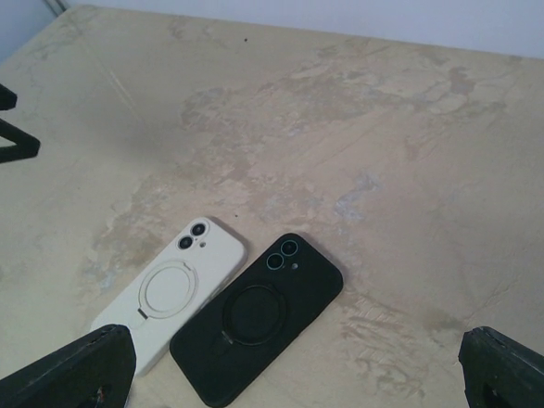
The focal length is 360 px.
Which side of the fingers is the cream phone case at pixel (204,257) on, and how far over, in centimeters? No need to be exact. About 9 centimeters left, I think.
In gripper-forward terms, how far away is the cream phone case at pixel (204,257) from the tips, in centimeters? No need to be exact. The cream phone case at pixel (204,257): 22 centimeters.
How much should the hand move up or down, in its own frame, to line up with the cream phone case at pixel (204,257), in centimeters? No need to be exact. You'd move 11 centimeters down.
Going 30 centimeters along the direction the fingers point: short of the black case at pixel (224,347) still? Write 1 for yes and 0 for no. 0
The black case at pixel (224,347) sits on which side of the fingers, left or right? Left.
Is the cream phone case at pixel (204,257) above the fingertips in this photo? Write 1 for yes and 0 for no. 1.
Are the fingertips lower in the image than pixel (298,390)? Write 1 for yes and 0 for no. 0.
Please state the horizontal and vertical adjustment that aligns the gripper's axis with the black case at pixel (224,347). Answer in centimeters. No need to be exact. Move the gripper 6 centimeters left and 15 centimeters down.
